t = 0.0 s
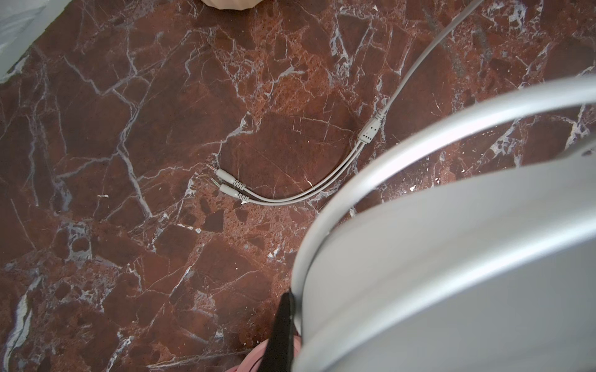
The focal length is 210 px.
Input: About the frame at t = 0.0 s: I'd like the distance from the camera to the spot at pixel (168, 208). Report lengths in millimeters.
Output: 244 millimeters.
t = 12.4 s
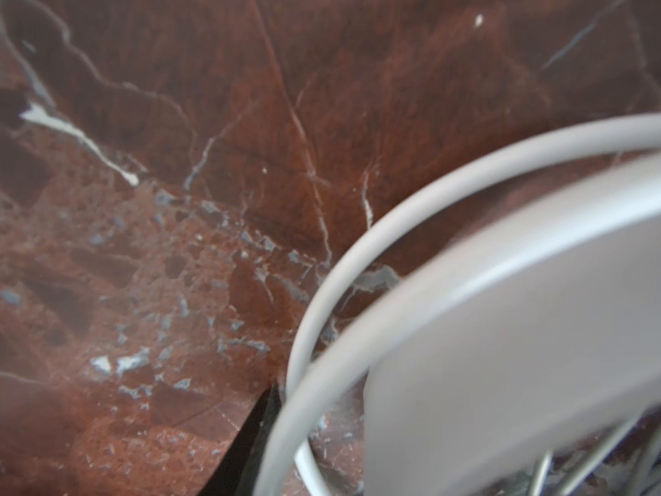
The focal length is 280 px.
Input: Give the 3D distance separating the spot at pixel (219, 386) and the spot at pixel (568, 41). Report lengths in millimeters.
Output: 130 millimeters.
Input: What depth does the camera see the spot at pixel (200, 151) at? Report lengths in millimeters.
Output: 67 millimeters.
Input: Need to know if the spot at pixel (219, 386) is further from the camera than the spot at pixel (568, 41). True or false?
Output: True.
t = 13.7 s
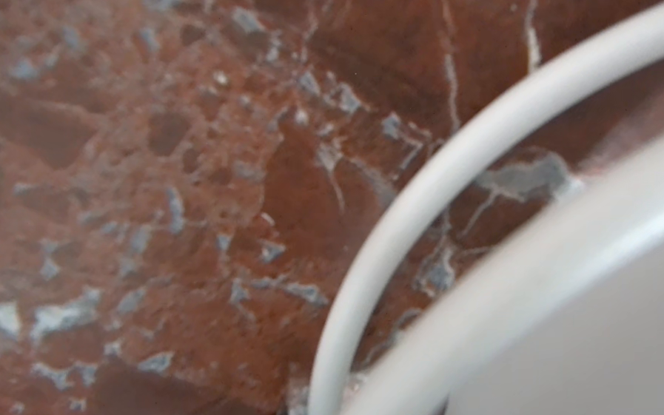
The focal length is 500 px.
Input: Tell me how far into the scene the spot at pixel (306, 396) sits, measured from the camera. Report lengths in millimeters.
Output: 98 millimeters.
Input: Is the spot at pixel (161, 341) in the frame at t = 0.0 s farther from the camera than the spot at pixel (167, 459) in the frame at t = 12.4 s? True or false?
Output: True.
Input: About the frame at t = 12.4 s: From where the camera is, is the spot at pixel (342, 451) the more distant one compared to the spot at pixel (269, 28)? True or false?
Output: True.
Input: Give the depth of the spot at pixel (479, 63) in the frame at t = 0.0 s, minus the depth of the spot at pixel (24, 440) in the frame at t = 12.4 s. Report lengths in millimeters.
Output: 160 millimeters.
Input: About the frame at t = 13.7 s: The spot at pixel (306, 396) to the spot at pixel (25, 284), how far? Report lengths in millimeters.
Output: 51 millimeters.
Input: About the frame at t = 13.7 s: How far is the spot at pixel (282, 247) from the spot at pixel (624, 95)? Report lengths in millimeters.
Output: 59 millimeters.
